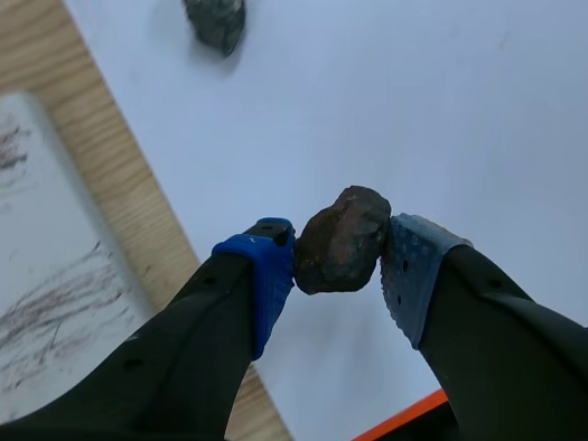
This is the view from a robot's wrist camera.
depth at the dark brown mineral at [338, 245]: 12.7 cm
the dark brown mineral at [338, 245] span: 3.6 cm
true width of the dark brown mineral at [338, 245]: 2.4 cm
